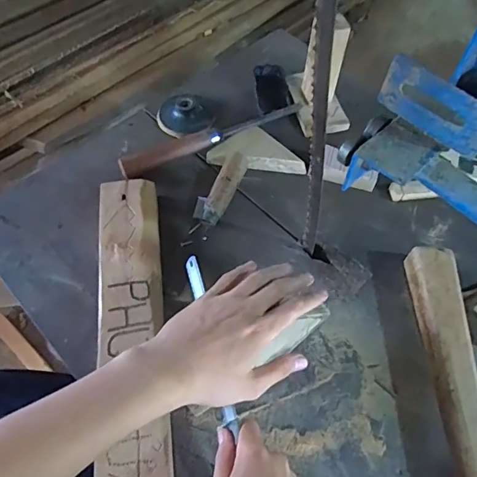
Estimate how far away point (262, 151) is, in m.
0.670
